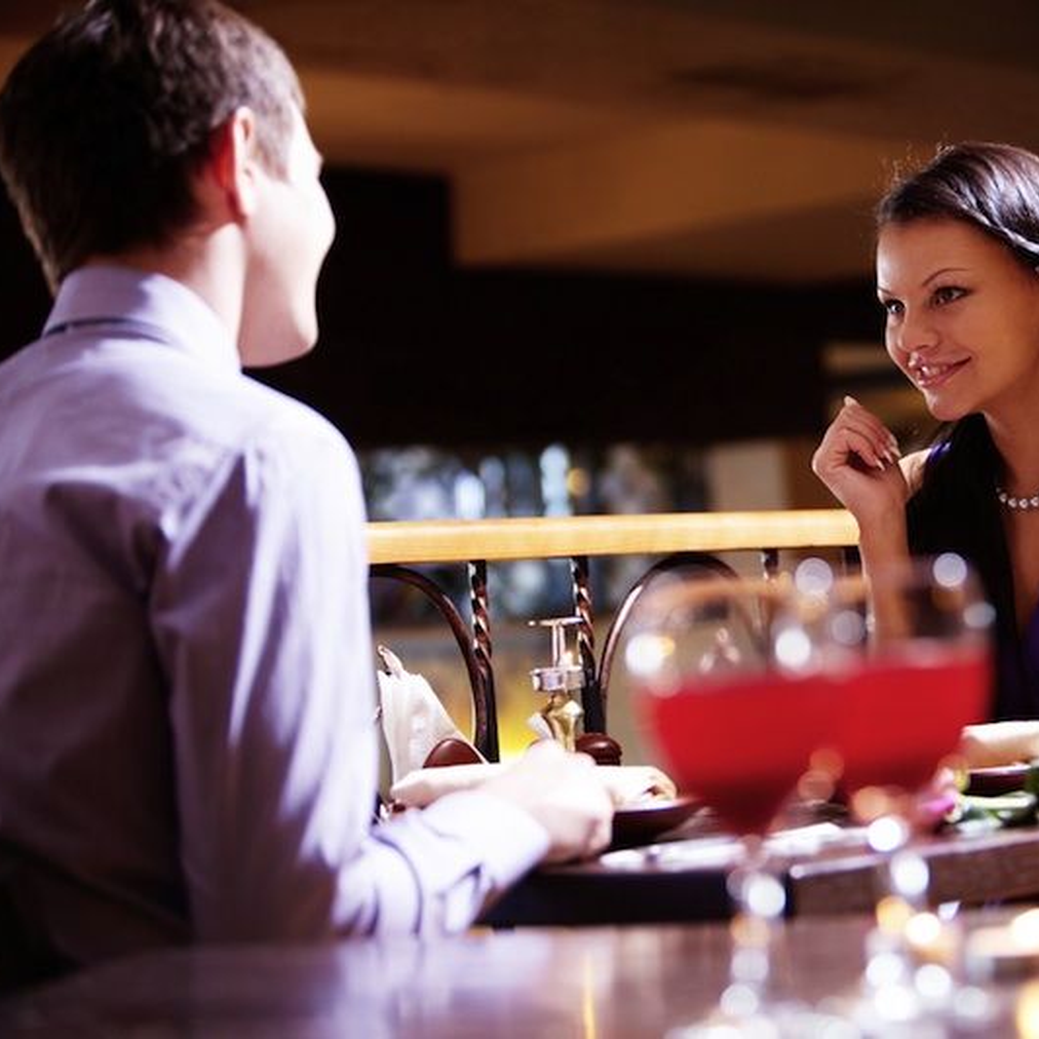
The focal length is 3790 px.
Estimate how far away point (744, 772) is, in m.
1.70
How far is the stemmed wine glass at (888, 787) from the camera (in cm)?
172.1
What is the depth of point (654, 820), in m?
2.27
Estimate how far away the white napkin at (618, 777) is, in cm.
231.7
